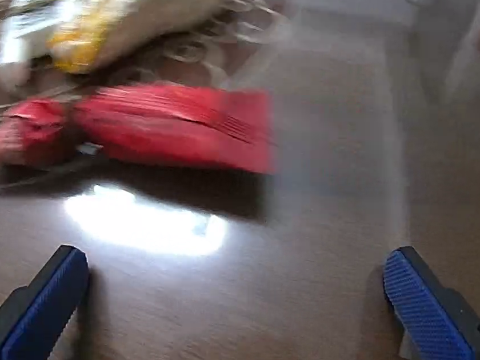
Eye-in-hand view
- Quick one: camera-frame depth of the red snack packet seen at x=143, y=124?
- That's 11.8 cm.
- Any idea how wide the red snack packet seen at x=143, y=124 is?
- 2.9 cm wide.
